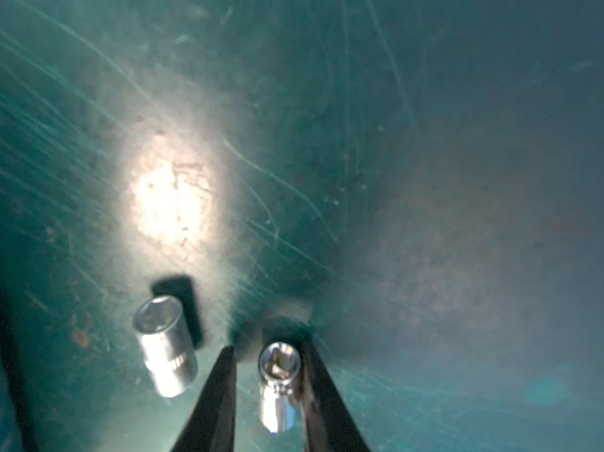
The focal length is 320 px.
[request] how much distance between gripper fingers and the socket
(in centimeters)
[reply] 1.2 centimetres
